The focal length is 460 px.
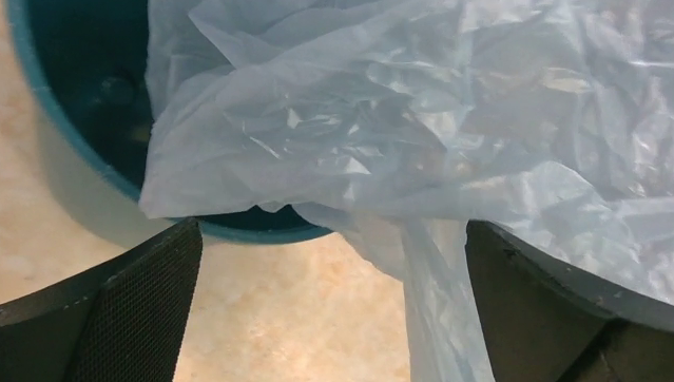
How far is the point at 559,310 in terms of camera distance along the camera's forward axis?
0.287ft

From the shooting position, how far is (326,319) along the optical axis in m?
0.558

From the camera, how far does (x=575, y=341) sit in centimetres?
8.2

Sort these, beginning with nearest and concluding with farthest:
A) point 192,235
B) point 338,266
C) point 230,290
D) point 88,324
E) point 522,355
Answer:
point 88,324, point 522,355, point 192,235, point 230,290, point 338,266

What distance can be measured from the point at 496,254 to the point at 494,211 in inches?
1.30

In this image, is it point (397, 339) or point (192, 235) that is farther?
point (397, 339)

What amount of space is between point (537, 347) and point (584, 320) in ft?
0.072

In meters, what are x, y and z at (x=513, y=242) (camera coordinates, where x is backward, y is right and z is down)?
(-0.117, 0.045, 0.013)

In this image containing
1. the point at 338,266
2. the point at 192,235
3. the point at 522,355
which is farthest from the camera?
the point at 338,266

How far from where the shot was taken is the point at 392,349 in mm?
605

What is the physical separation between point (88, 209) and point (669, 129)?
0.452 m

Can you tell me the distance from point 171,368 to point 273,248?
419 mm

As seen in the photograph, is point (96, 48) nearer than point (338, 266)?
Yes

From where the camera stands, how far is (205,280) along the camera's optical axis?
19.09 inches

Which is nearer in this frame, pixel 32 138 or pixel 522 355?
pixel 522 355

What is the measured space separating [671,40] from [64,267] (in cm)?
46.7

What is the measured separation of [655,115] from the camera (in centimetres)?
17.5

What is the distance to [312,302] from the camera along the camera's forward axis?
552mm

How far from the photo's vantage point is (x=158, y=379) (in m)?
0.114

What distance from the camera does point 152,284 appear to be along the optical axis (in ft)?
0.357

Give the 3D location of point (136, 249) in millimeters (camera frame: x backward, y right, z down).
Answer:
(-111, -49, 14)

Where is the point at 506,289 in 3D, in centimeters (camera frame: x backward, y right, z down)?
(-11.3, 4.2, 2.4)
